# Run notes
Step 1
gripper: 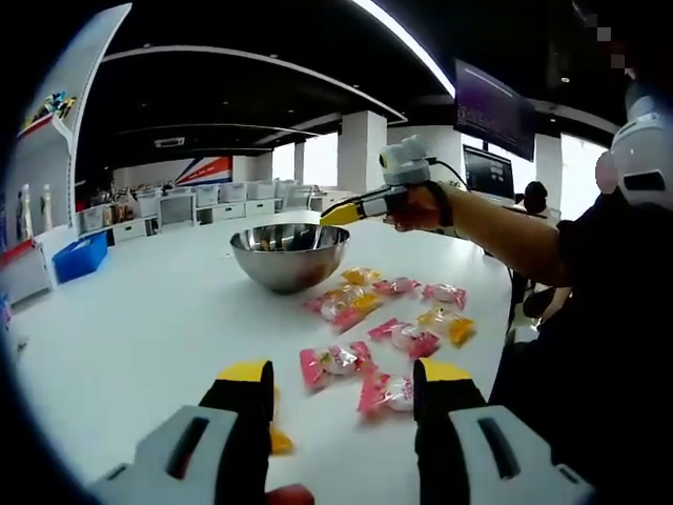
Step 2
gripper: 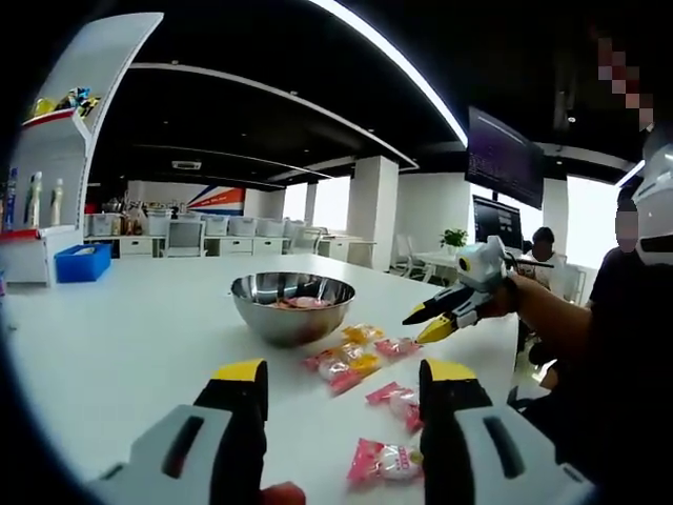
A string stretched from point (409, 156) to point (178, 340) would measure 5.07 m.
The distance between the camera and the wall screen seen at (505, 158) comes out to 0.74 m.
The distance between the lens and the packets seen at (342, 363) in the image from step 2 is 0.27 m.
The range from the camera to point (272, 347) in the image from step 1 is 0.23 m.
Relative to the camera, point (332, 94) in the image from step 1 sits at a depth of 3.31 m.
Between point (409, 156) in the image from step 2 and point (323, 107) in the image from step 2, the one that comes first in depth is point (323, 107) in the image from step 2.
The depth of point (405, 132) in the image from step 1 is 4.53 m.
